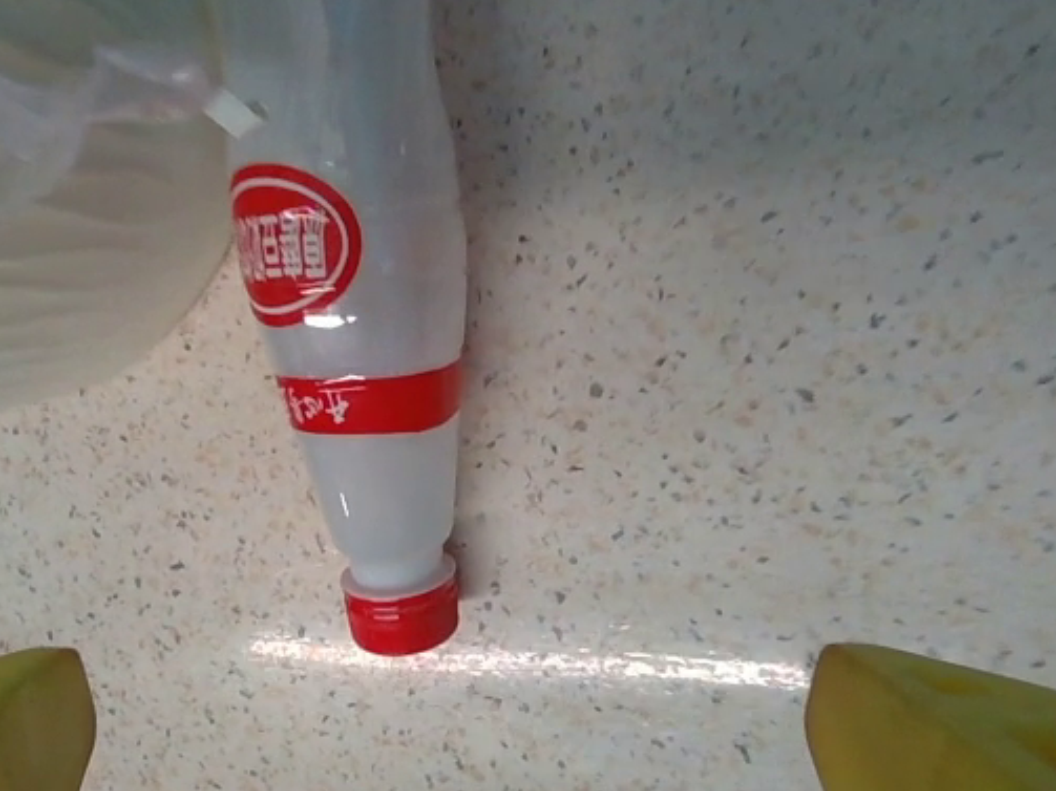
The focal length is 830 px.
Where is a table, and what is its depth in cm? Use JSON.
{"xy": [769, 292], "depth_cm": 19.3}
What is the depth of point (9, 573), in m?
0.29
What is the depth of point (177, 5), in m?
0.18
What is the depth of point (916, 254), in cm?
18.2
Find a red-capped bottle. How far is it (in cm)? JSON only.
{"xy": [360, 355], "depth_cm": 18.5}
